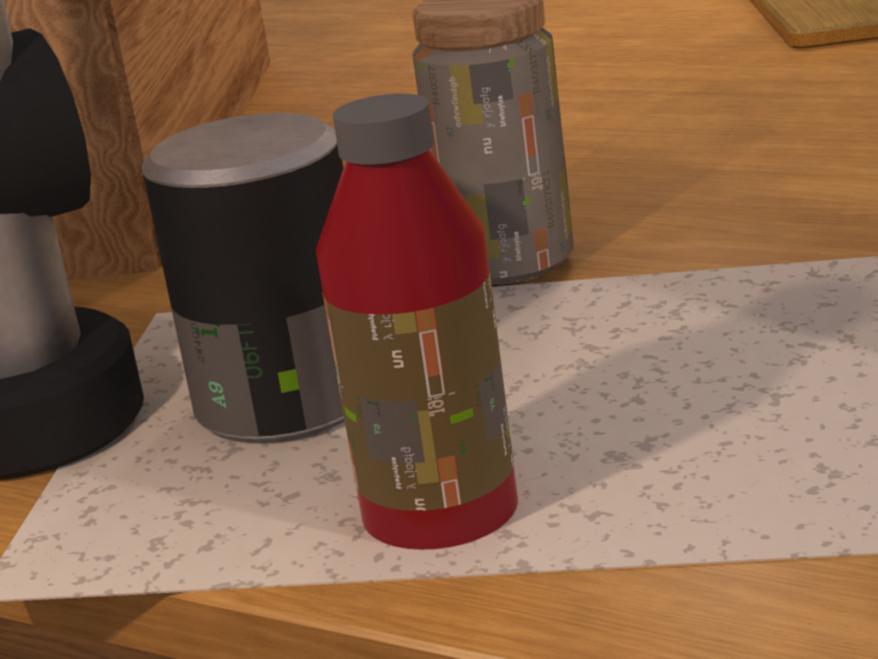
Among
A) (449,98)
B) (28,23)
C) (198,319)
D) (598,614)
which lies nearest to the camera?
(598,614)

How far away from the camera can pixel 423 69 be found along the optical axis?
70.6 centimetres

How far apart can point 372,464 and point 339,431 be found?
0.307 ft

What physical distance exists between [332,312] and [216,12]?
529 mm

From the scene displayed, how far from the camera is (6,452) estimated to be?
0.617 meters

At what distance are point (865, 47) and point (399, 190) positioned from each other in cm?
59.6

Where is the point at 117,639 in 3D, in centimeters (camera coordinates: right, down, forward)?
(-11.0, 10.6, 56.2)

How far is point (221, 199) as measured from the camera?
58.1 cm

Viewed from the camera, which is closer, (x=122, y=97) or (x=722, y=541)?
(x=722, y=541)

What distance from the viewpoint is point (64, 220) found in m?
0.804

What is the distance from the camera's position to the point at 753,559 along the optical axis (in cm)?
50.9

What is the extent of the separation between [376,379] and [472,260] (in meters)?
0.048

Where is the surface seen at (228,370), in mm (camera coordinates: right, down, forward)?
(-78, 15, 610)

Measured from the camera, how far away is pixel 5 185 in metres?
0.595

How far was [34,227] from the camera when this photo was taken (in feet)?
2.025

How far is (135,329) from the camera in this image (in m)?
0.747

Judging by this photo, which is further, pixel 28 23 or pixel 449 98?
pixel 28 23
